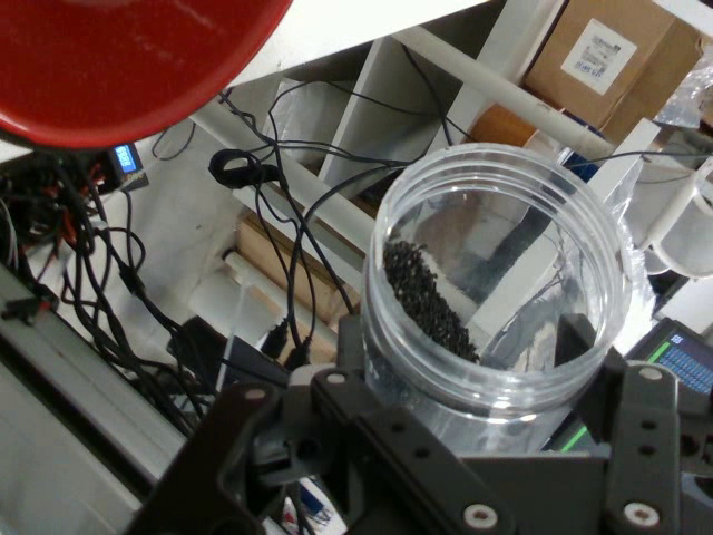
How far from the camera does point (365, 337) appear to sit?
174 mm

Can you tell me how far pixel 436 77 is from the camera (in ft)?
4.229

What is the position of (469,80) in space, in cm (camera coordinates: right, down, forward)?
(18.5, -30.7, 111.8)

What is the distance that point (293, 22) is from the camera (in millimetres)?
378

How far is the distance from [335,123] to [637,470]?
61.78 inches

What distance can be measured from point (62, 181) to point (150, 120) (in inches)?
13.89

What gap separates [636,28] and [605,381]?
1.153 m

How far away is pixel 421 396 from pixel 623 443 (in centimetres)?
5.7

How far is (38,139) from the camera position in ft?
0.646

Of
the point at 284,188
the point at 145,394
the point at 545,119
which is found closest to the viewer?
the point at 145,394

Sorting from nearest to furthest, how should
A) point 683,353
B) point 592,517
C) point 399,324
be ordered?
1. point 592,517
2. point 399,324
3. point 683,353

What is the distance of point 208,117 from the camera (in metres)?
0.851

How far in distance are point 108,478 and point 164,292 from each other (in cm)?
121.6

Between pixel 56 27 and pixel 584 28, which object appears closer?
pixel 56 27

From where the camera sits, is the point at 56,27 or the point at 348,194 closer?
the point at 56,27

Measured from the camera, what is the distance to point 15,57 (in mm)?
205

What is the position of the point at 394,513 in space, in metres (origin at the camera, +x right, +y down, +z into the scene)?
(0.006, 0.038, 0.104)

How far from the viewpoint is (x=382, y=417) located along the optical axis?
120 mm

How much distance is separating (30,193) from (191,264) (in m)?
1.020

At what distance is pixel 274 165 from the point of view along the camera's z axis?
735mm

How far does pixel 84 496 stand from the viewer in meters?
0.432

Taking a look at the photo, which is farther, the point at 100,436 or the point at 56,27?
the point at 100,436

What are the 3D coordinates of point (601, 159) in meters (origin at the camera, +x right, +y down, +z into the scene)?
(0.362, -0.159, 1.010)
